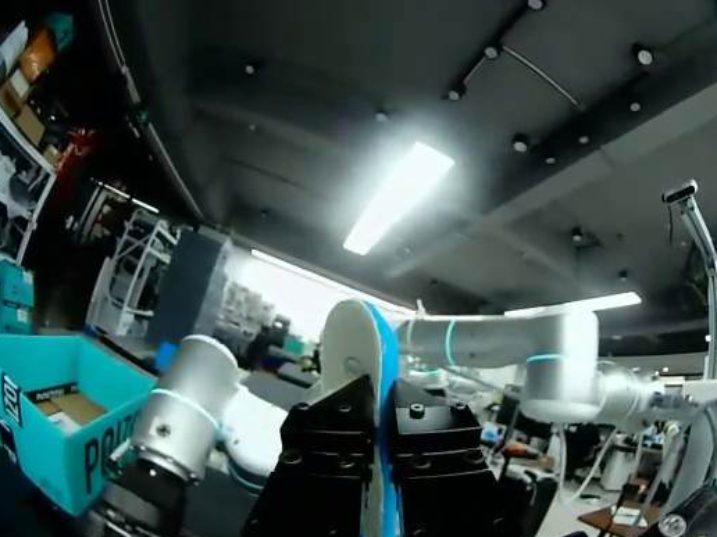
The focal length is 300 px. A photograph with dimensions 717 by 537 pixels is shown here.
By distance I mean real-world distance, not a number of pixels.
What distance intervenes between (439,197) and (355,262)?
7.610ft

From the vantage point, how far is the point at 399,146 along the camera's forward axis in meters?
2.40

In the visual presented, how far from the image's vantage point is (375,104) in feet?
6.71

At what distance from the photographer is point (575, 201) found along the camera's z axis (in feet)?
6.80

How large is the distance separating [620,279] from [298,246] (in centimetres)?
485.8

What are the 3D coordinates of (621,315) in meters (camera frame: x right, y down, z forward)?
(3.852, 0.681, 2.985)

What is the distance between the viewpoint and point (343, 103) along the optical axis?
2.13 meters

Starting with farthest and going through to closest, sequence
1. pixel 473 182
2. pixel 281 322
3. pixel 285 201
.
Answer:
1. pixel 281 322
2. pixel 285 201
3. pixel 473 182

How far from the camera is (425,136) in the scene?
2192 millimetres

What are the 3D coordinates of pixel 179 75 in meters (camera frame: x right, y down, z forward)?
(-1.821, -1.919, 2.048)

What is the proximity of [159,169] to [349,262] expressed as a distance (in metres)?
3.49

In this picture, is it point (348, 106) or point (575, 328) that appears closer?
point (575, 328)

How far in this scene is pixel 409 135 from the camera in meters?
2.24

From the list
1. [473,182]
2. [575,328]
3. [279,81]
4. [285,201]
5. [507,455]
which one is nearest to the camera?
[575,328]

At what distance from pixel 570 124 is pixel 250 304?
4876 mm

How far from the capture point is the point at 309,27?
149.7cm

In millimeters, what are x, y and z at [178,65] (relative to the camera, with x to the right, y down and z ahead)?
(-1789, -1961, 1932)

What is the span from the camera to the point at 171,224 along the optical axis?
4057mm

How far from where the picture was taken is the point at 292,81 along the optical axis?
6.636 ft

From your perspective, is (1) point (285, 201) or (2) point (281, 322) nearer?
(1) point (285, 201)

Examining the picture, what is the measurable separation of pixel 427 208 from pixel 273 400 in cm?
240.7

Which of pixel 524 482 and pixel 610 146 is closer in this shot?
pixel 610 146

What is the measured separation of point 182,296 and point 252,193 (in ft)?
8.89
